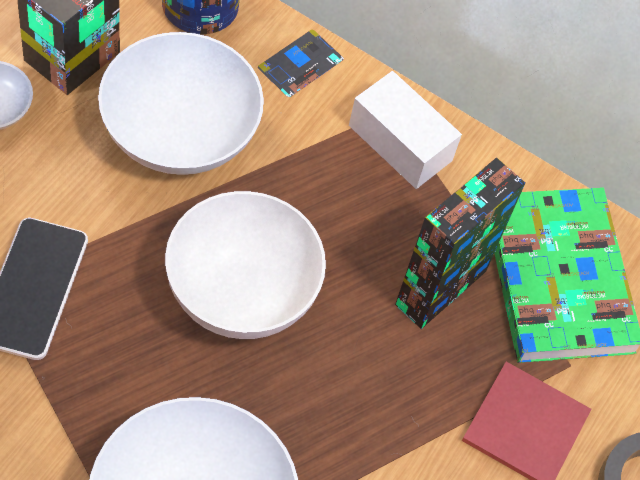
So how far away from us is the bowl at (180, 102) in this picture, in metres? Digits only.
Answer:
1.61
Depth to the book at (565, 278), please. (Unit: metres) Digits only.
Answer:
1.53
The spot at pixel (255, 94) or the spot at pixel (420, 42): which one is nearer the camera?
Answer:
spot at pixel (255, 94)
